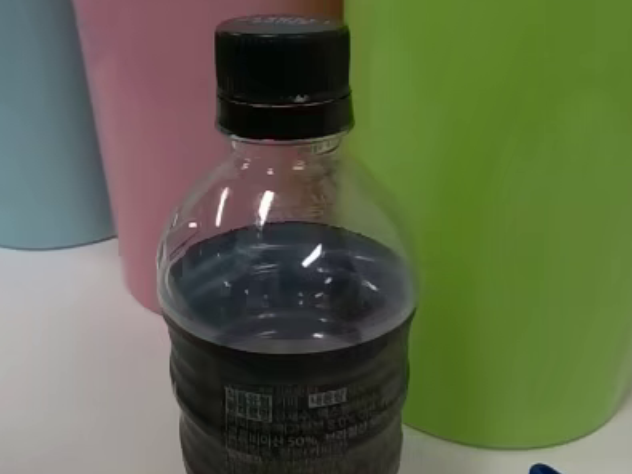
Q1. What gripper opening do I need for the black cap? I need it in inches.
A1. Approximately 1.1 in

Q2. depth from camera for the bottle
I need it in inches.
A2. Approximately 5.6 in

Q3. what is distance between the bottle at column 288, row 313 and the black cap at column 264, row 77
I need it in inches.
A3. Approximately 2.0 in

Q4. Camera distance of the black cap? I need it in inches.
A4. Approximately 5.0 in

